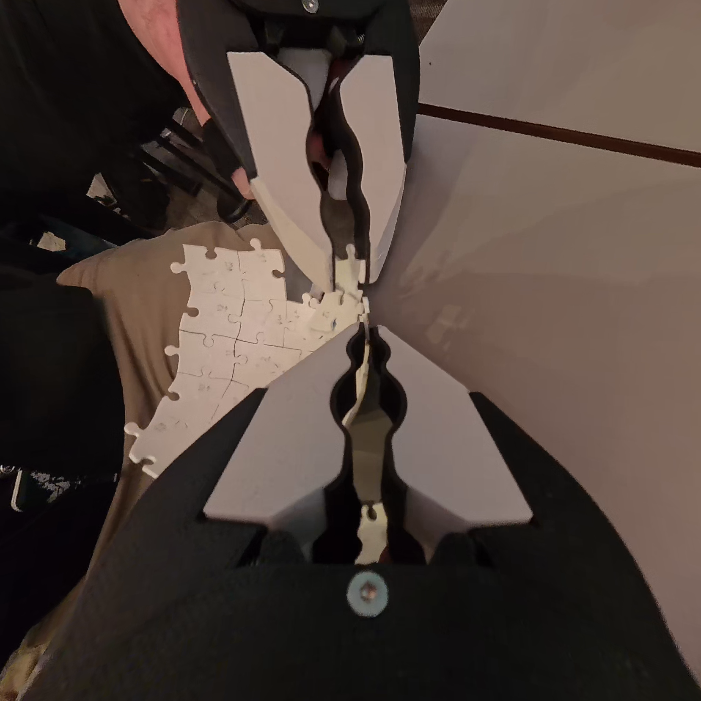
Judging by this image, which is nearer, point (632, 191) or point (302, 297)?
point (632, 191)

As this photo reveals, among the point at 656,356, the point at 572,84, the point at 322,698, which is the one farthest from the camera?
the point at 572,84

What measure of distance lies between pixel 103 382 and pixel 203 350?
19.4 cm

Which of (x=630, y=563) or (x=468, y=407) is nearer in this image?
(x=630, y=563)

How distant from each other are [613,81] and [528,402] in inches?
6.14

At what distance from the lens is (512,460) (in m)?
0.07

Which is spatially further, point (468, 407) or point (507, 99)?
point (507, 99)

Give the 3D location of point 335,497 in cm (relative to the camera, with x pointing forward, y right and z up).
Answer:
(6.9, -0.3, -3.0)

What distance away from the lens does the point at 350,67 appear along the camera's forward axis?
14.2 cm

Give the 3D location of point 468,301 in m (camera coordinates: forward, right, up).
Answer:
(0.158, 0.056, 0.023)

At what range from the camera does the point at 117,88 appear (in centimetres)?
23.8

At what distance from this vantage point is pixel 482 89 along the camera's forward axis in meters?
0.20

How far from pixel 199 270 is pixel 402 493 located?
0.17 meters

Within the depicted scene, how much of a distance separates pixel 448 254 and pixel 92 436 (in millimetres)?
320

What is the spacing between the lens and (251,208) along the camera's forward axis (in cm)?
154.7

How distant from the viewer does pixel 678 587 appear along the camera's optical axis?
98 millimetres

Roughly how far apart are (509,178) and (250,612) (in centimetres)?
18.8

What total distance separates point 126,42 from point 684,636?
36.7cm

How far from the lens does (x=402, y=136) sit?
6.05 inches

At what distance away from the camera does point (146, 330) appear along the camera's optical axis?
33.9 centimetres

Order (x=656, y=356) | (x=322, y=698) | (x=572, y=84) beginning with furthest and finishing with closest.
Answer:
(x=572, y=84)
(x=656, y=356)
(x=322, y=698)

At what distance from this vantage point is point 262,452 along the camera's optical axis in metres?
0.08

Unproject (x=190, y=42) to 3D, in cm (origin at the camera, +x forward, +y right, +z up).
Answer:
(12.2, -5.4, 10.4)
